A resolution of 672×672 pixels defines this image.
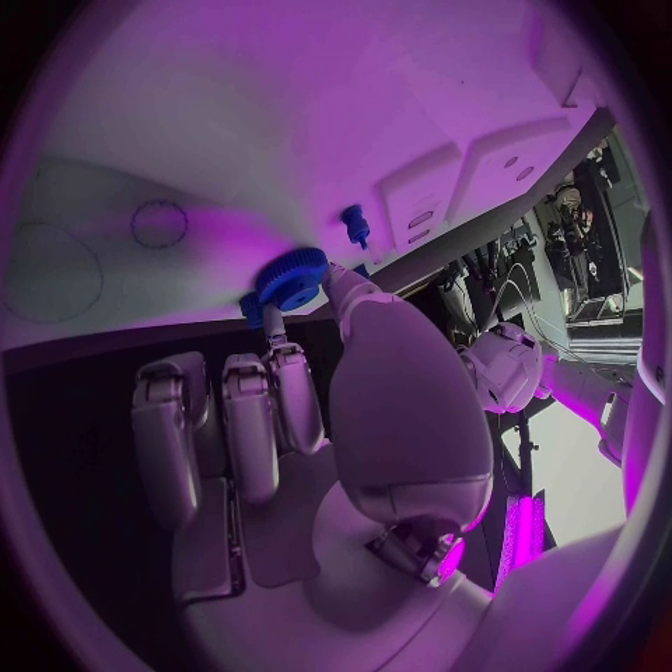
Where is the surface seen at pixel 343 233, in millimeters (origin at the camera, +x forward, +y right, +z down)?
(130, 9, -60)

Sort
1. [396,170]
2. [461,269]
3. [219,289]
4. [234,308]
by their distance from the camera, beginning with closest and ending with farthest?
1. [396,170]
2. [219,289]
3. [234,308]
4. [461,269]

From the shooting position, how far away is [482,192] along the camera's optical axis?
0.118m

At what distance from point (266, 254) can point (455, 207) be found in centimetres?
16.4

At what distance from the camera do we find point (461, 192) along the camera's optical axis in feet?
0.369

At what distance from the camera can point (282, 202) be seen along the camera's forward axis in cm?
7.8

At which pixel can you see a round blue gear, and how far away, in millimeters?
[291,277], 131 millimeters

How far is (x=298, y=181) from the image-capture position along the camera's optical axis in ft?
0.230

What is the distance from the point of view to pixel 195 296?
10.7 centimetres

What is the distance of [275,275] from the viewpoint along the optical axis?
0.404ft

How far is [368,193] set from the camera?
9.7cm

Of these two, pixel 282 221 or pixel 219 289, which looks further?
pixel 219 289

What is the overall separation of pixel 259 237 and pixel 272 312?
0.056 m

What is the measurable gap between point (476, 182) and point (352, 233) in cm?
10.7

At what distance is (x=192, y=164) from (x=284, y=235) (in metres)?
0.066

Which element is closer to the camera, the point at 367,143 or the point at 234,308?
the point at 367,143

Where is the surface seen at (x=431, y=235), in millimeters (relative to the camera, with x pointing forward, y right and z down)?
(187, 115, -91)

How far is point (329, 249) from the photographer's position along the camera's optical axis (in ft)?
0.476
